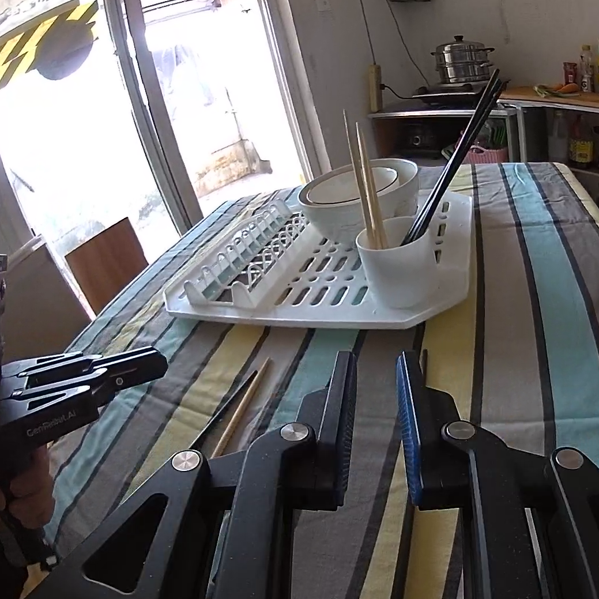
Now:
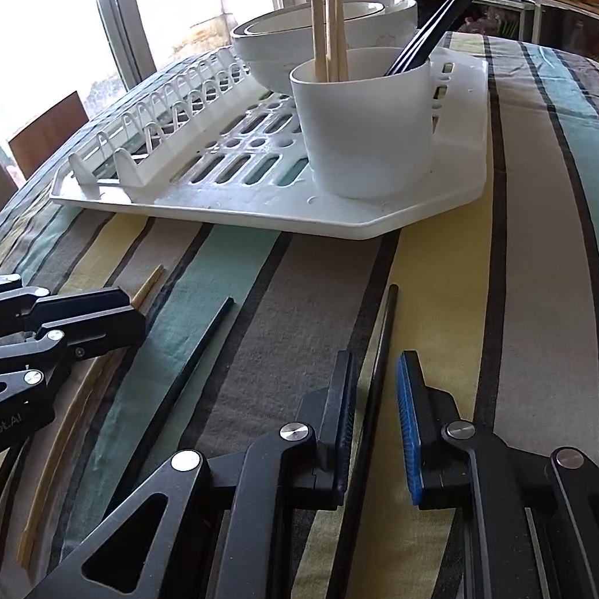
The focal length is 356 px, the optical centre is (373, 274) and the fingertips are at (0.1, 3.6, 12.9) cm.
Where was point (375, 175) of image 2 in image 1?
[408, 295]
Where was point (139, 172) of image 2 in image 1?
[251, 298]
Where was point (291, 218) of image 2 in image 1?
[364, 321]
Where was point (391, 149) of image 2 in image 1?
[415, 280]
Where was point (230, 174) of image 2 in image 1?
[318, 299]
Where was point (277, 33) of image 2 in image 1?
[332, 205]
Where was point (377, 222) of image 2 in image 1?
[413, 319]
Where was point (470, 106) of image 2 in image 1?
[461, 238]
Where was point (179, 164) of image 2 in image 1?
[277, 292]
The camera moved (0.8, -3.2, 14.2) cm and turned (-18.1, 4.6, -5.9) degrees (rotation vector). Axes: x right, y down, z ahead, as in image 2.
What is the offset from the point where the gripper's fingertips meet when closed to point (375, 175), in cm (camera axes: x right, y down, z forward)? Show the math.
In image 1: (408, 295)
Lens distortion: small
Corrected for the turn = (408, 295) rotated by (18.1, -4.6, 5.9) degrees = (383, 183)
Disparity in x = 383 - 375 = 8 px, too small to triangulate
Estimated depth ≈ 16.2 cm
Right of the camera = (x - centre x) · depth / focal length = (375 - 373) · 16.2 / 356 = 0.1 cm
Down from the camera = (y - centre y) · depth / focal length = (175 - 274) · 16.2 / 356 = -4.5 cm
From the fingertips = (right, down, depth) - fingertips = (0.1, -4.5, 16.2) - (0.1, 3.6, 12.9) = (0.0, -8.1, 3.3) cm
Is that point where the fingertips would close? no
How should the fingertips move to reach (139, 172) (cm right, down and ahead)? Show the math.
In image 1: (251, 298)
Lens distortion: too large to triangulate
Estimated depth ≈ 20.6 cm
Right of the camera ≈ -16.7 cm
Down from the camera ≈ -7.3 cm
From the fingertips = (right, down, depth) - fingertips = (-16.7, -7.3, 20.6) - (0.1, 3.6, 12.9) = (-16.8, -10.9, 7.7) cm
Is that point where the fingertips would close? no
